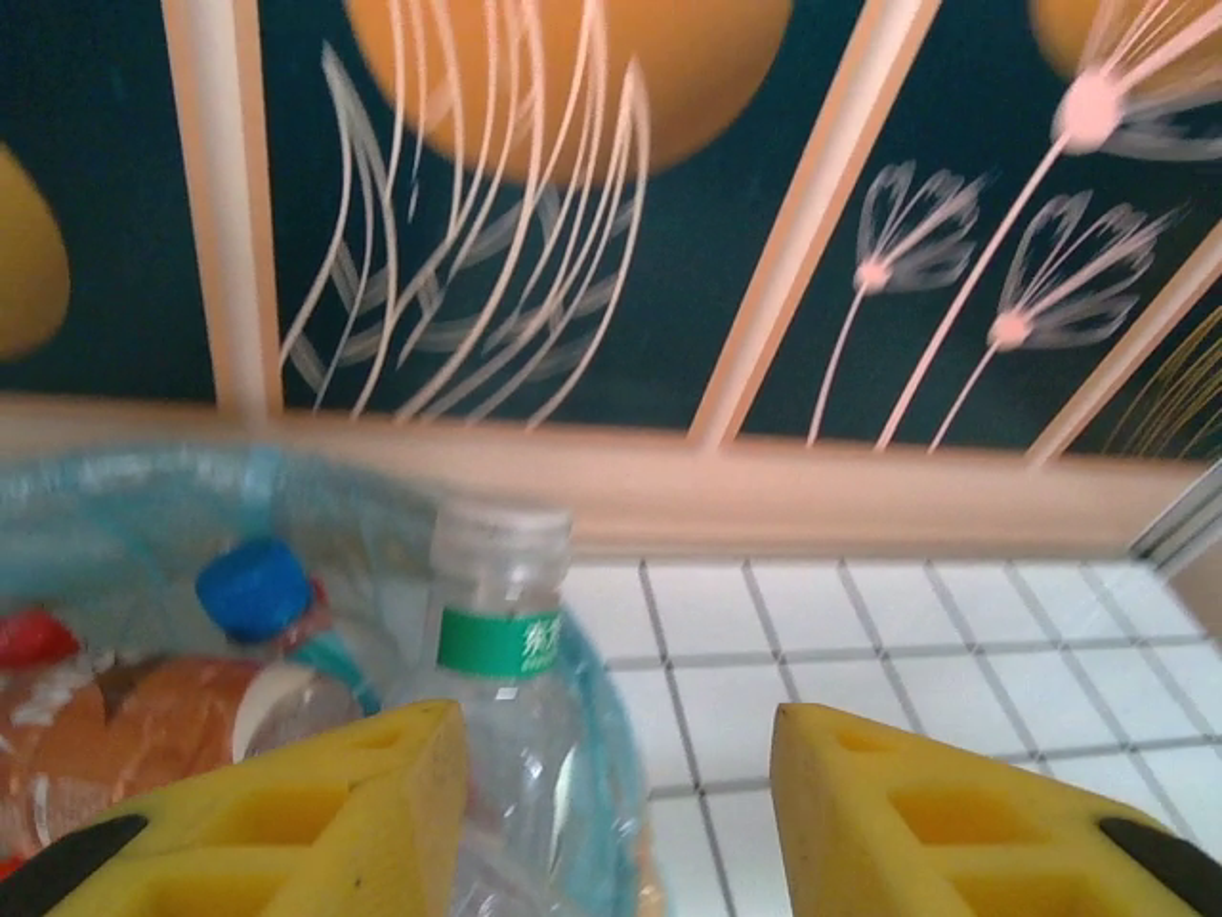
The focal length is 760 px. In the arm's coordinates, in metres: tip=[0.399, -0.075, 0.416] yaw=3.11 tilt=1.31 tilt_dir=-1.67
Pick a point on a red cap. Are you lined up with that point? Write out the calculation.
Red cap: at (29, 639)
Where the gripper would land if lowered straight down: below the picture
Gap right in the picture ≈ -0.163 m
Gap up in the picture ≈ 0.102 m
Picture right, in the arm's axes = (cos(yaw), sin(yaw)) = (cos(3.11), sin(3.11)) = (-1.000, 0.032)
Picture up, in the arm's axes = (-sin(yaw), cos(yaw)) = (-0.032, -1.000)
Move = gap right * picture right + gap up * picture up = -0.163 * (-1.000, 0.032) + 0.102 * (-0.032, -1.000) = (0.160, -0.107) m
New position = tip + move = (0.399, -0.075) + (0.160, -0.107) = (0.559, -0.182) m
Distance to move = sqrt(0.160^2 + (-0.107)^2) = 0.192 m
Lined up (within 0.02 m)? 0.192 >= 0.02, so no
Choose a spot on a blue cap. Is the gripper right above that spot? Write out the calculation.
Blue cap: at (254, 587)
Where the gripper would land if lowered straight down: below the picture
Gap right in the picture ≈ -0.086 m
Gap up in the picture ≈ 0.104 m
Picture right, in the arm's axes = (cos(yaw), sin(yaw)) = (cos(3.11), sin(3.11)) = (-1.000, 0.032)
Picture up, in the arm's axes = (-sin(yaw), cos(yaw)) = (-0.032, -1.000)
Move = gap right * picture right + gap up * picture up = -0.086 * (-1.000, 0.032) + 0.104 * (-0.032, -1.000) = (0.083, -0.107) m
New position = tip + move = (0.399, -0.075) + (0.083, -0.107) = (0.482, -0.182) m
Distance to move = sqrt(0.083^2 + (-0.107)^2) = 0.135 m
Lined up (within 0.02 m)? 0.135 >= 0.02, so no
